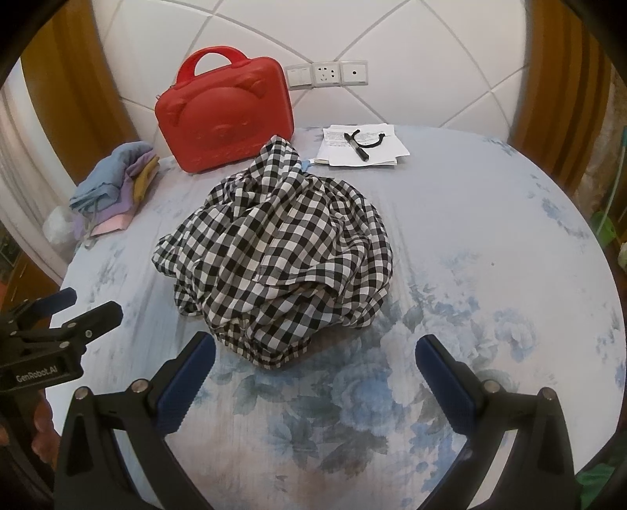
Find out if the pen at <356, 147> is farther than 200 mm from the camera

Yes.

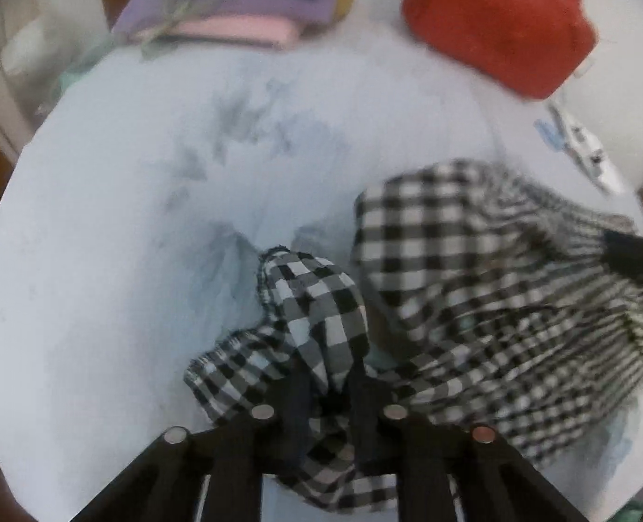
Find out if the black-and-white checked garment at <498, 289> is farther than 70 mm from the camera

Yes.

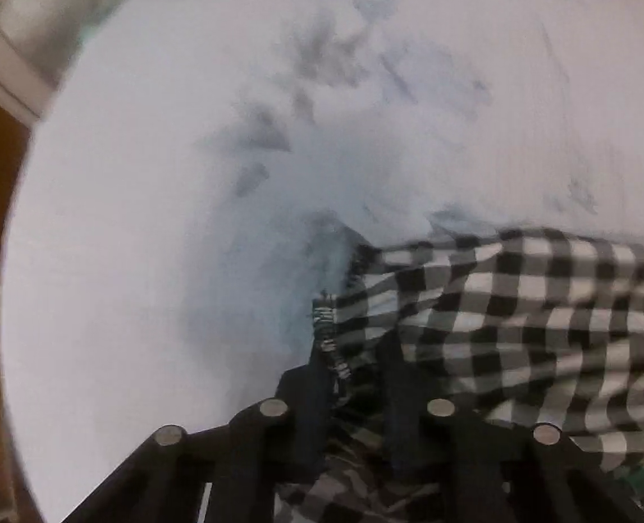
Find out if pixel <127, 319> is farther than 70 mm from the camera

Yes.

